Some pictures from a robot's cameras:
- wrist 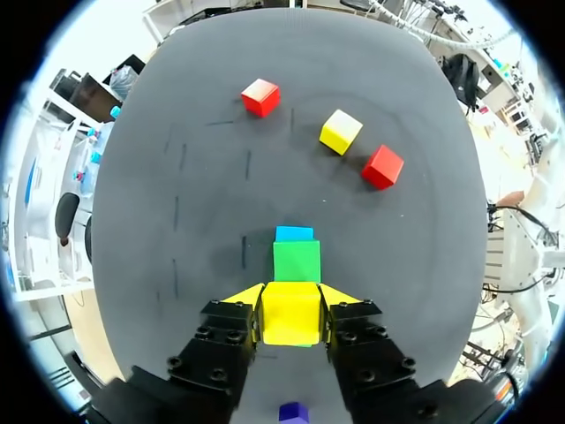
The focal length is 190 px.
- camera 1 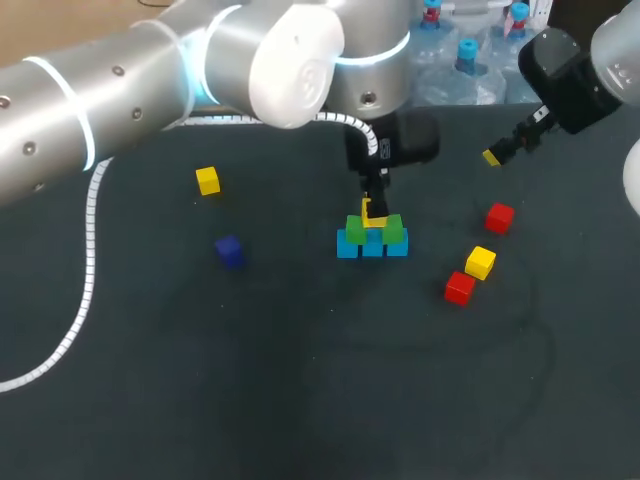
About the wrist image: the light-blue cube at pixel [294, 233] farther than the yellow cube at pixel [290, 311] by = 6.4 cm
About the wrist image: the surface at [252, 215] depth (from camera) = 18.2 cm
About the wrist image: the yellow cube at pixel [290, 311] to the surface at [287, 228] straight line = 7.6 cm
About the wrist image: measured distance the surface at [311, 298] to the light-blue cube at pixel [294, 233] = 6.9 cm
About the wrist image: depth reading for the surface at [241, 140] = 19.1 cm
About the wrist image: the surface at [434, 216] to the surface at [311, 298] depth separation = 9.3 cm
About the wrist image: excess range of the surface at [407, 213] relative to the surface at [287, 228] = 3.0 cm
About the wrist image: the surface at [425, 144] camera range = 19.3 cm
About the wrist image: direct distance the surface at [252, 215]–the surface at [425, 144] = 24.3 cm
